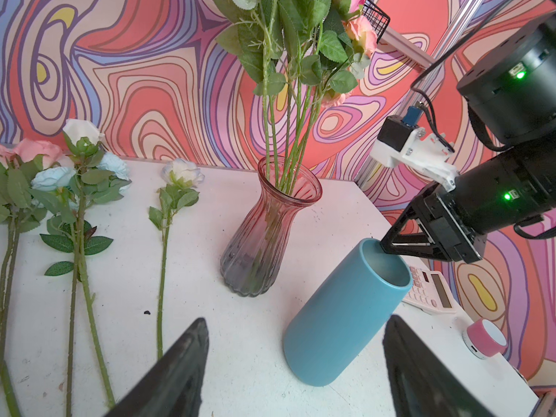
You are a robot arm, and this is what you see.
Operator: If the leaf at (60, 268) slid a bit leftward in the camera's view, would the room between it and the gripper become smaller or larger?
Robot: larger
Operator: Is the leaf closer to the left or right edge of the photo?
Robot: left
